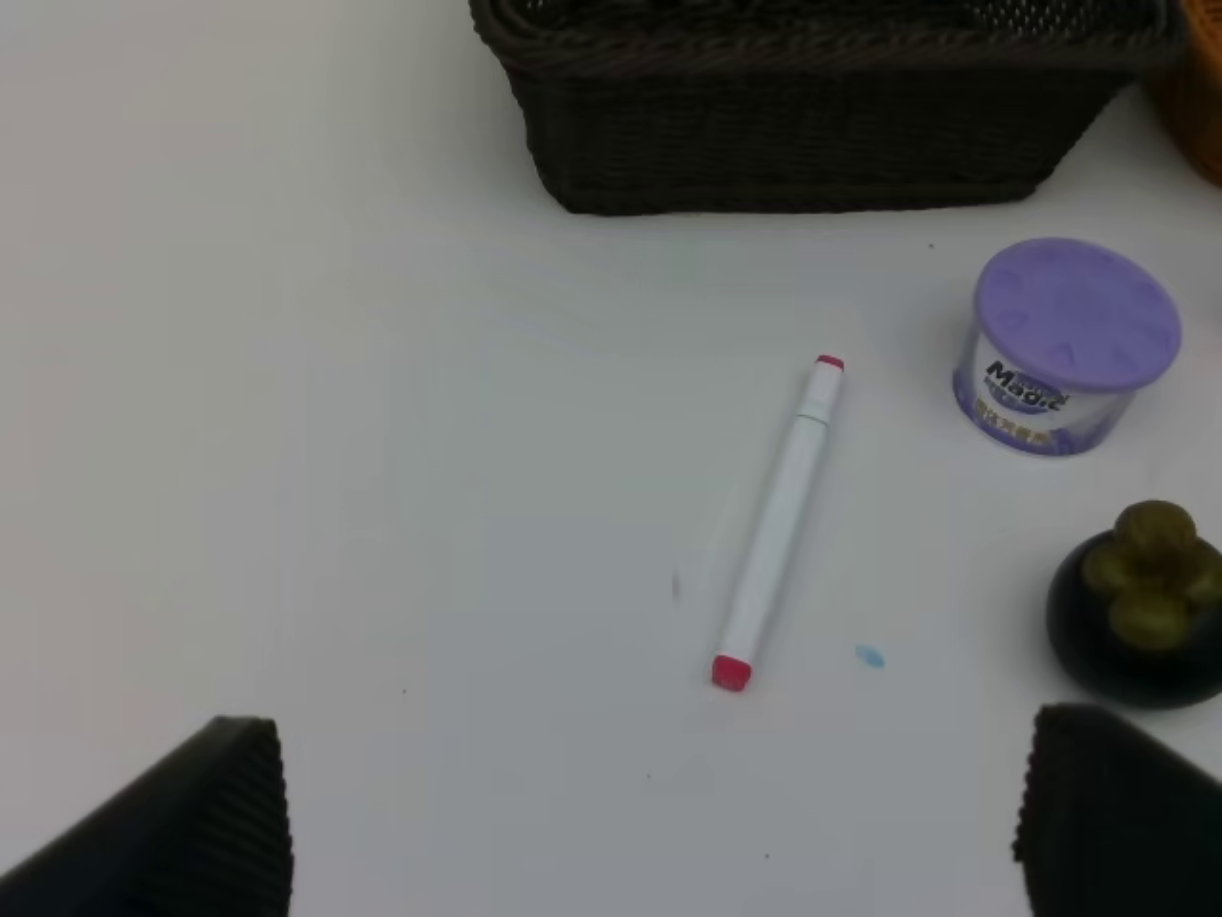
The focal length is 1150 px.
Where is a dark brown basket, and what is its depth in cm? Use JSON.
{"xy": [802, 117], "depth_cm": 60.2}
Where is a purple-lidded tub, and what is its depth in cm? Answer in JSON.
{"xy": [1070, 342], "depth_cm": 53.4}
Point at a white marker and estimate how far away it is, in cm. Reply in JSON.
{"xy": [779, 520], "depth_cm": 54.7}
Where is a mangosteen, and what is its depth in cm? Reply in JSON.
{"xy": [1142, 604], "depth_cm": 47.3}
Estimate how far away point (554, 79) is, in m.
0.55
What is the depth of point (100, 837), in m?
0.09
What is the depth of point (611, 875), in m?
0.46
